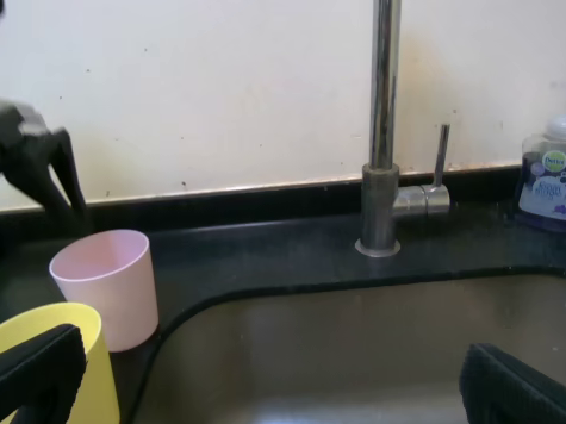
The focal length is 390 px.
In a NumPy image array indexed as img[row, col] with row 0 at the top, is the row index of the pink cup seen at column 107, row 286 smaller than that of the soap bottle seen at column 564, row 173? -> No
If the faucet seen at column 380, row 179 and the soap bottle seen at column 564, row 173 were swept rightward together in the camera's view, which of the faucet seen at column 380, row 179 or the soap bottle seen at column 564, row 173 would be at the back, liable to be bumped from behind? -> The faucet
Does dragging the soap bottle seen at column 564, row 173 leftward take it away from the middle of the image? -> No
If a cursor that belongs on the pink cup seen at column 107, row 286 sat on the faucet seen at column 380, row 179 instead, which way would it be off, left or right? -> Right
